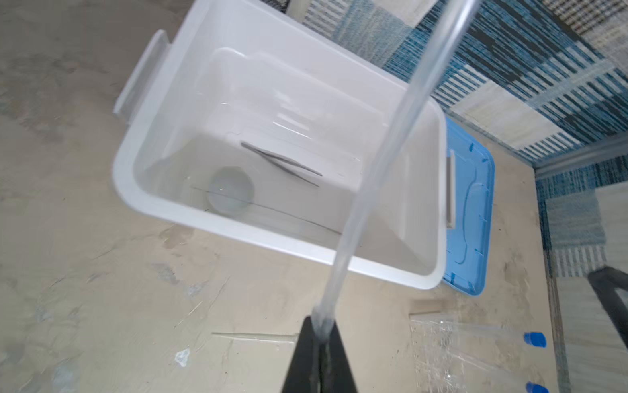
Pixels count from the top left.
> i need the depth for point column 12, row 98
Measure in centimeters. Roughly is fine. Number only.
33
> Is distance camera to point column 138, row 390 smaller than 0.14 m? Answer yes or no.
No
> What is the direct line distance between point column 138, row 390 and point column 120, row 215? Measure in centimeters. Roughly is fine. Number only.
19
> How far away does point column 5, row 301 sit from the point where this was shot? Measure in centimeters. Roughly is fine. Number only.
29
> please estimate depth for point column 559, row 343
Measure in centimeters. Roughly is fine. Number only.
62
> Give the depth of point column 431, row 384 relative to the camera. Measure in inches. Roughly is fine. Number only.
18
